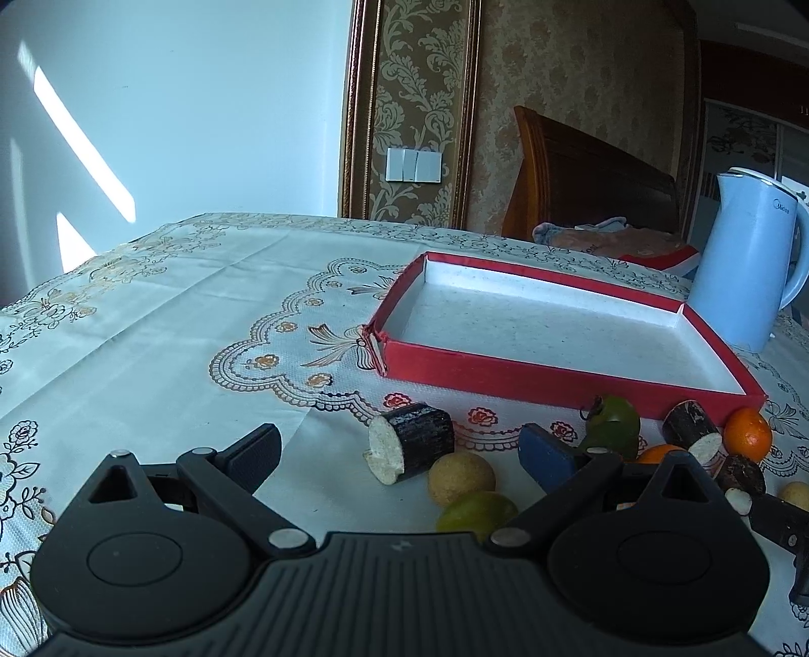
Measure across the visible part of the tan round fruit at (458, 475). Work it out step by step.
Actual size ≈ 3.0 cm
Edge pixels: (427, 486), (490, 465)
Apparent size = √((490 - 427)² + (486 - 465)²) = 66 px
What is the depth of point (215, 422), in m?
0.196
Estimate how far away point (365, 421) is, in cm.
21.4
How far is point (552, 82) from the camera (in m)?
1.134
